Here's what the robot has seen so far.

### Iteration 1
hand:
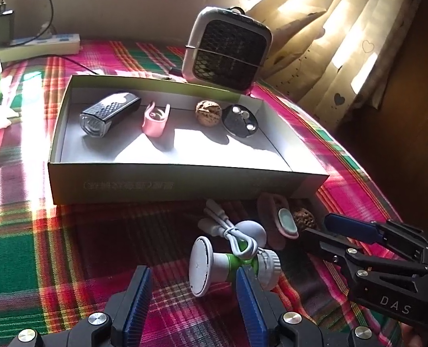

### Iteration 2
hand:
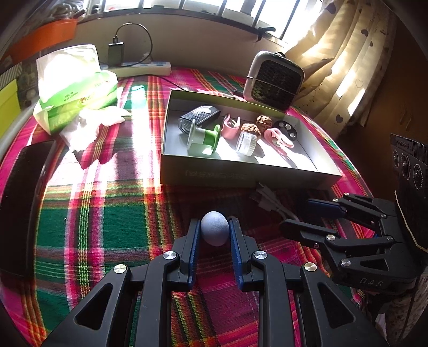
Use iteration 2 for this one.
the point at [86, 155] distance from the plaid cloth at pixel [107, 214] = 3 inches
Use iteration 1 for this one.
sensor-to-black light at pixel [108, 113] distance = 8 inches
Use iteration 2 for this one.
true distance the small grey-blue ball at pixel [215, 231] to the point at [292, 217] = 4 inches
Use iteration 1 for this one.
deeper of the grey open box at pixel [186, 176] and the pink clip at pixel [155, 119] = The pink clip
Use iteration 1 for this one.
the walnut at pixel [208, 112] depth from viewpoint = 10 inches
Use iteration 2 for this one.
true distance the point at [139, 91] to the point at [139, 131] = 5 inches
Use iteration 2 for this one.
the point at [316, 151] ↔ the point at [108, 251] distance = 12 inches
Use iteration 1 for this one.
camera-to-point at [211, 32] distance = 12 inches
